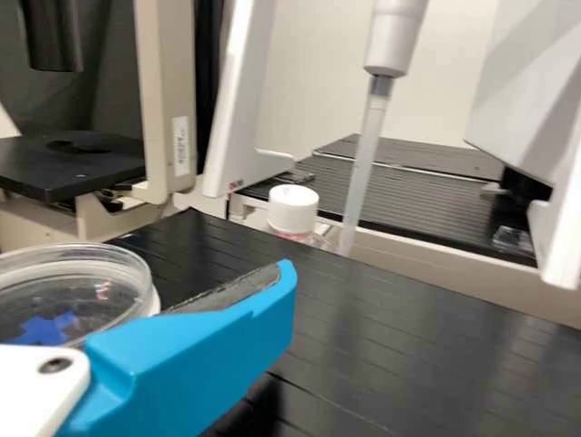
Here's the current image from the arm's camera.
Q1. Is the surface at (518, 162) set back farther from the camera than the surface at (349, 254)?
A1. yes

Q2. From the camera, how far is the surface at (47, 260)? Use cm.
A2. 20.5

Q3. Which sits further from the lens, the surface at (181, 78) or the surface at (131, 219)?
A3. surface at (131, 219)

Q4. Could you estimate how far the surface at (182, 135) is from the camera? Use cm.
A4. 34.5

Q5. What is the distance between the camera and the surface at (525, 223)? Use cm.
A5. 37.1

